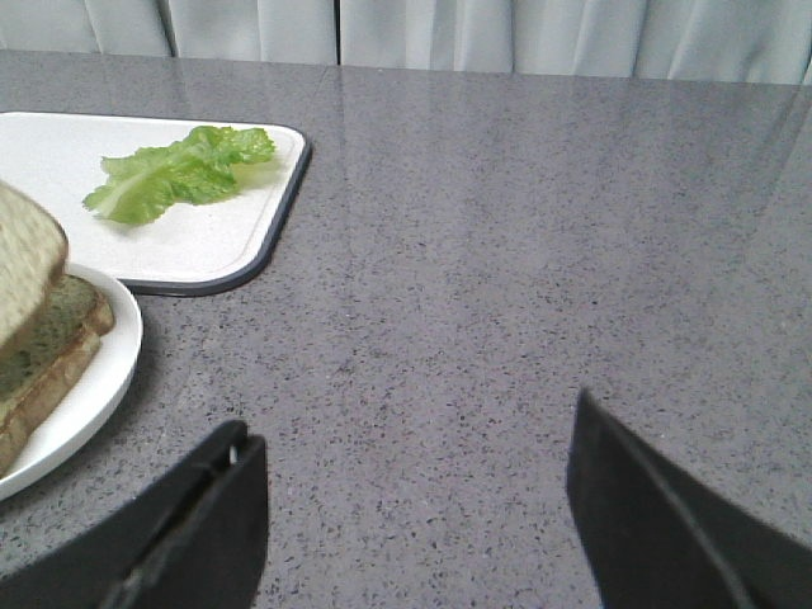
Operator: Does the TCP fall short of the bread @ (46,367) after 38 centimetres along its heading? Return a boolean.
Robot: False
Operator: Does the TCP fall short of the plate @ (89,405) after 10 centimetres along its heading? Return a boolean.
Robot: True
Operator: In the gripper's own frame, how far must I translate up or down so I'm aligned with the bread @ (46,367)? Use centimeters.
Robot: 7.7 centimetres down
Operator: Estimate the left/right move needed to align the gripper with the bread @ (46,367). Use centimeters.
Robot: 18.3 centimetres left
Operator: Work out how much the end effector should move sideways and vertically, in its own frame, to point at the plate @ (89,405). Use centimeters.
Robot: 16.2 centimetres left; 9.5 centimetres down
